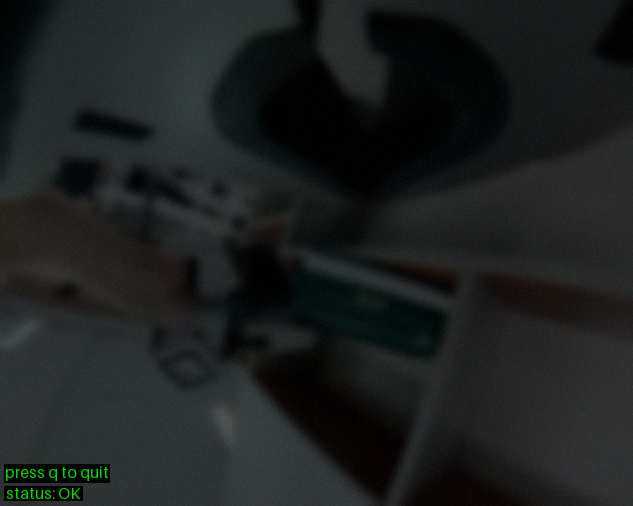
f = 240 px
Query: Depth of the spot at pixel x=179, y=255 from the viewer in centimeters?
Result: 22.0
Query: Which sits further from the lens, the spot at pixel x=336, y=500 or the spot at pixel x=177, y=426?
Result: spot at pixel x=177, y=426
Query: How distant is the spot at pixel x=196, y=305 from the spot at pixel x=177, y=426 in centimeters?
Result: 317.8
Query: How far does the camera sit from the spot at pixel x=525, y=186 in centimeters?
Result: 26.0
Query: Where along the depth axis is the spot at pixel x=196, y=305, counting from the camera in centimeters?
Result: 23.7
